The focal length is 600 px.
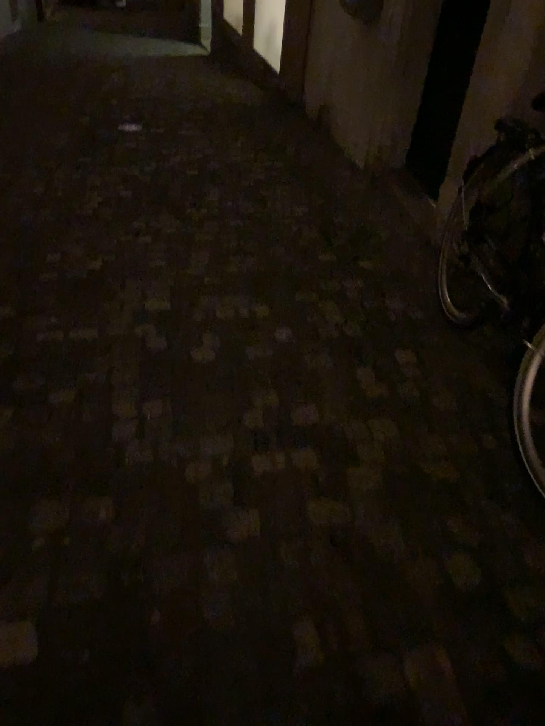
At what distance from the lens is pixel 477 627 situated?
4.18 feet

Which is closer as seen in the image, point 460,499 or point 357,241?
point 460,499

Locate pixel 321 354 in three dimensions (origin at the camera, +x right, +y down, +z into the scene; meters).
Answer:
(0.18, 0.00, 2.16)

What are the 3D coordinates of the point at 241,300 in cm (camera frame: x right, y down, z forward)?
(-12, -23, 247)

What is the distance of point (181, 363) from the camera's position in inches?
81.1

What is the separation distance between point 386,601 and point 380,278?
1695mm

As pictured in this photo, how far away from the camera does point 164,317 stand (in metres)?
2.31

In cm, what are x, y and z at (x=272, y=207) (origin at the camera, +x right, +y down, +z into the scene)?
(1, -86, 349)

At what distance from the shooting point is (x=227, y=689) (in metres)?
1.16

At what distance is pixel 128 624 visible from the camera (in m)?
1.25

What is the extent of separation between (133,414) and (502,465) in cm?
109

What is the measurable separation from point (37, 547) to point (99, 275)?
4.82ft

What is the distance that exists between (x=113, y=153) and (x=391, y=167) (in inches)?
78.5

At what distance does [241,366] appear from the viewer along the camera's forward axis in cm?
207

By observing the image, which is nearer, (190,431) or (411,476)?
(411,476)

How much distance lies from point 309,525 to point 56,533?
62cm

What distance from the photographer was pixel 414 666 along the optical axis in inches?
47.0

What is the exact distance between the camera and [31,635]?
1.22 metres

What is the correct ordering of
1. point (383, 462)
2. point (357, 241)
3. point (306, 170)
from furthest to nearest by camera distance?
1. point (306, 170)
2. point (357, 241)
3. point (383, 462)

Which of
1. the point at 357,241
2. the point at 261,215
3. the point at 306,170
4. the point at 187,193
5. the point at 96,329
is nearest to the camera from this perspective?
the point at 96,329

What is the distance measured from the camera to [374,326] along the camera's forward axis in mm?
2332

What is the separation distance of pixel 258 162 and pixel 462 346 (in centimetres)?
258
